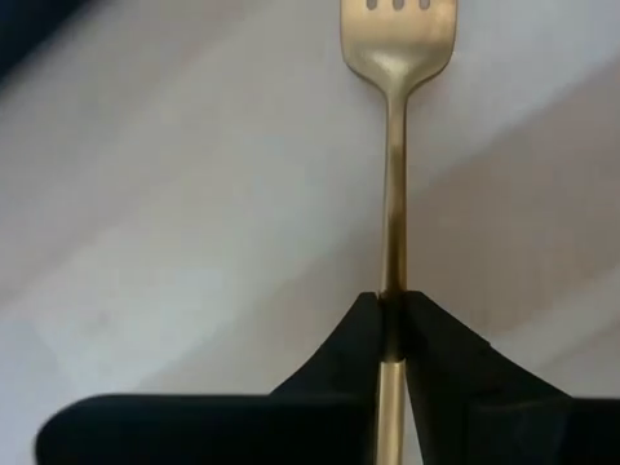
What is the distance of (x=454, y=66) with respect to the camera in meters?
0.11

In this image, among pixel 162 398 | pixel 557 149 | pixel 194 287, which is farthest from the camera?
pixel 194 287

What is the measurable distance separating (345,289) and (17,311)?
4.32 inches

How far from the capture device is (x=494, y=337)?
0.363 feet

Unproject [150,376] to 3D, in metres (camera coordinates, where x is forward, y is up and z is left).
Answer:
(0.137, -0.046, 0.050)

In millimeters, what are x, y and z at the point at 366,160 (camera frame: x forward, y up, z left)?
(114, 20, -16)

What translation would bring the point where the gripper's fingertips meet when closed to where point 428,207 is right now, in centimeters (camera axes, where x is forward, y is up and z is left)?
(0.4, 2.7, -1.2)

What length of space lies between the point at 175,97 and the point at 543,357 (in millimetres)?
127

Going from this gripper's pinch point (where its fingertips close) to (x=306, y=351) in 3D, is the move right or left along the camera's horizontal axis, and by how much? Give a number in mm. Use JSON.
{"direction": "left", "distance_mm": 21}

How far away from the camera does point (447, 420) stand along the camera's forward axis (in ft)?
0.21

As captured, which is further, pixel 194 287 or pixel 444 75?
pixel 194 287

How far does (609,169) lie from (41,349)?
180 mm

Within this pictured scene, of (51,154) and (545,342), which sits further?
(51,154)

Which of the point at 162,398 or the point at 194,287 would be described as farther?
the point at 194,287

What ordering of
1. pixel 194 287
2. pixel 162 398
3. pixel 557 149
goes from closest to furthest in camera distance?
pixel 162 398 → pixel 557 149 → pixel 194 287

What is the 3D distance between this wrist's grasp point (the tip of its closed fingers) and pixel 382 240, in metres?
0.02

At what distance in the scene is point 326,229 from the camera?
11.9cm

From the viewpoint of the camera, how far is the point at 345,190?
4.58 inches

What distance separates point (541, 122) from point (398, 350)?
2.72 inches

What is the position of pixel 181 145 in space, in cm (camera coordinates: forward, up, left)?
(12.6, 2.5, 3.7)

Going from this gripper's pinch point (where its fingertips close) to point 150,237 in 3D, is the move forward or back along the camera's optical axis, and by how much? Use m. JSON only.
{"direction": "forward", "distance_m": 0.024}

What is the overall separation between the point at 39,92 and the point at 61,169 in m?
0.02

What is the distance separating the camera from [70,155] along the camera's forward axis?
0.443 ft

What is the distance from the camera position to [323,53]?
11.4 centimetres

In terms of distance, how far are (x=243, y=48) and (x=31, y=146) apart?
74mm

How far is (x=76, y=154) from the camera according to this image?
0.441 ft

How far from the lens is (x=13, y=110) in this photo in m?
0.14
